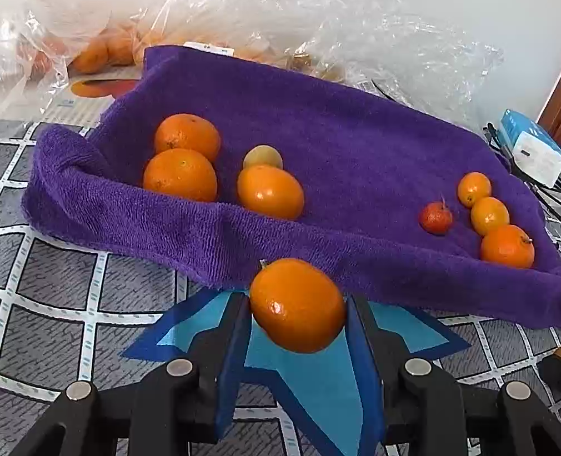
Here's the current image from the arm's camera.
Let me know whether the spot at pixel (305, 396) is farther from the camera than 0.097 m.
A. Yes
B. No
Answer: A. Yes
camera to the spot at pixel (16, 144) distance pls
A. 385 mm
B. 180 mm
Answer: B. 180 mm
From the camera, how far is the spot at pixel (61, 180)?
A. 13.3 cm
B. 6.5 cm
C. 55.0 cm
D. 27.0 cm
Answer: A. 13.3 cm
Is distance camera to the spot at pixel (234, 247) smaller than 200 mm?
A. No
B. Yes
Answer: B. Yes
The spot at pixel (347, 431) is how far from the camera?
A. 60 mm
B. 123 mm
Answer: B. 123 mm
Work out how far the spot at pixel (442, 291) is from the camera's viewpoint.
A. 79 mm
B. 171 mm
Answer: B. 171 mm
